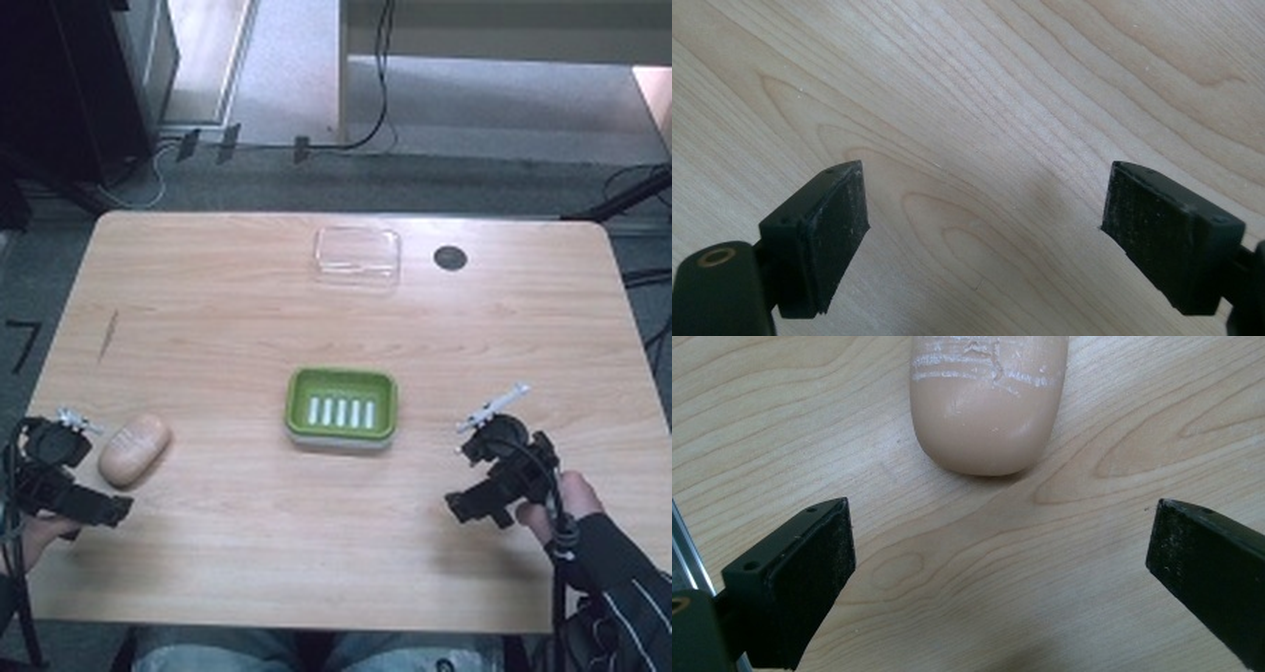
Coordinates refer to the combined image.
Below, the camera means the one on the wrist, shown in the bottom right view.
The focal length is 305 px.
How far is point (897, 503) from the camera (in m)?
0.133
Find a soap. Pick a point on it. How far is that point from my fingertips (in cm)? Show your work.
Where the fingertips would meet: pixel (996, 509), depth ~ 11.2 cm
Soap: pixel (987, 402), depth ~ 10.4 cm
Forward = object depth - fingertip depth = 10.4 - 11.2 = -0.8 cm
Right of the fingertips ~ -0.3 cm
Down from the fingertips ~ -3.7 cm
Straight-line distance = sqrt(forward**2 + right**2 + down**2) = sqrt((-0.8)**2 + (-0.3)**2 + (-3.7)**2) = 3.8 cm
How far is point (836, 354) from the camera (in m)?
0.132
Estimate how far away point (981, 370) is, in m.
0.103
